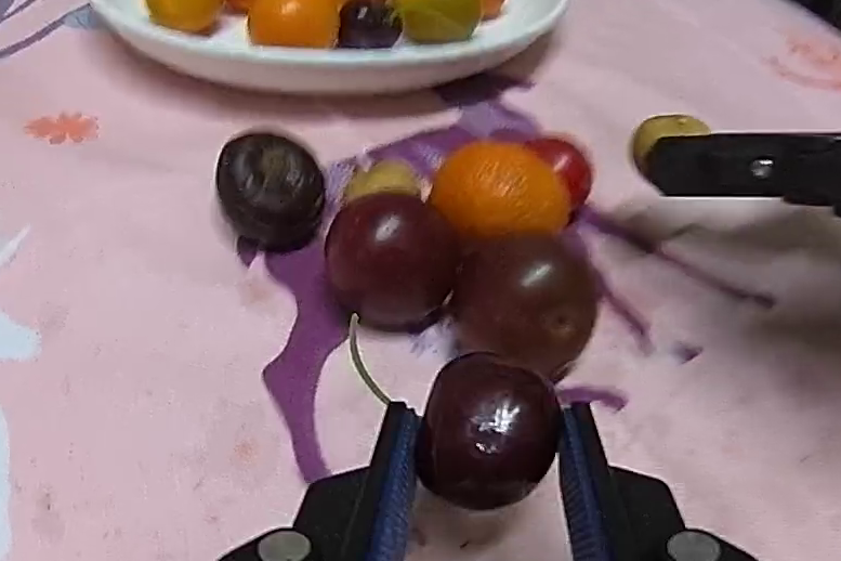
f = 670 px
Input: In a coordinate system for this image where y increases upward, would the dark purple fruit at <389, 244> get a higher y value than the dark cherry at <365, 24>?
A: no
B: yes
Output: A
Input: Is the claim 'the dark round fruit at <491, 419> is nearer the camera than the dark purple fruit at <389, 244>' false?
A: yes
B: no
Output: B
